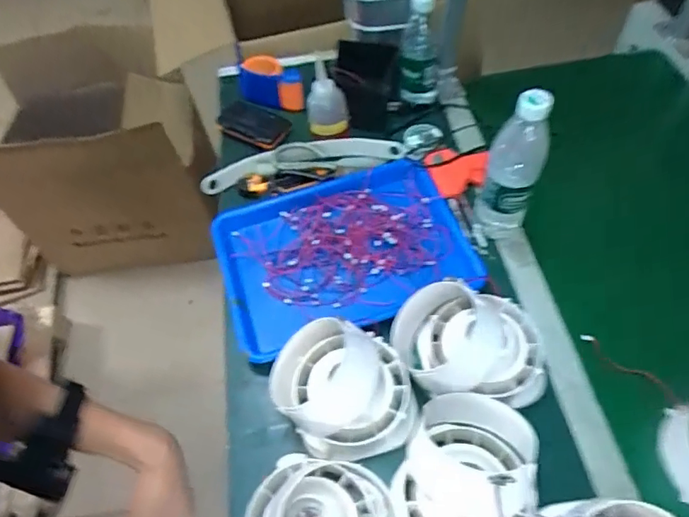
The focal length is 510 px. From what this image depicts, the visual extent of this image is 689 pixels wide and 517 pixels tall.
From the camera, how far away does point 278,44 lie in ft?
3.490

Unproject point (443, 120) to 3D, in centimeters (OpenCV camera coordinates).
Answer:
(15.9, -22.2, 82.6)

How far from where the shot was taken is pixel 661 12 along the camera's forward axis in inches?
36.89

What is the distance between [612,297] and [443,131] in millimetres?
361

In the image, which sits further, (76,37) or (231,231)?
(76,37)

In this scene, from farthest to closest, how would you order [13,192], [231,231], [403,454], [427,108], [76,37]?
[76,37], [13,192], [427,108], [231,231], [403,454]

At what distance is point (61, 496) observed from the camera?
1.520 ft

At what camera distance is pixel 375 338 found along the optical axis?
0.603 meters

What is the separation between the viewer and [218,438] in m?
1.534

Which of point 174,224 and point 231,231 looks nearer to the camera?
point 231,231

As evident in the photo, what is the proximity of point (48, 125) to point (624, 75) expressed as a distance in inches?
58.51

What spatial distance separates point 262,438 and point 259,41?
2.649ft

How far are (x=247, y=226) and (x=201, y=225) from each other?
0.742 m

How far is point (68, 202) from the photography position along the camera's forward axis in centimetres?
138.9

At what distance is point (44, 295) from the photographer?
1.590 meters

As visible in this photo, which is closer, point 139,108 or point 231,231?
point 231,231

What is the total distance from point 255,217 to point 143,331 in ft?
3.277

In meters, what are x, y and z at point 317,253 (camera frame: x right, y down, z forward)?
(-0.038, -0.007, 0.735)

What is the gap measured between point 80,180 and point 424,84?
957mm

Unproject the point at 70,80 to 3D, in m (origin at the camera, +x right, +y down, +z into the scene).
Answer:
(-0.794, -0.515, 1.485)

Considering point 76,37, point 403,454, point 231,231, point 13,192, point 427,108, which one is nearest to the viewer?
point 403,454

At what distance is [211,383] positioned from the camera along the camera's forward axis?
1592mm

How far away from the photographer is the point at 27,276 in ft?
5.127
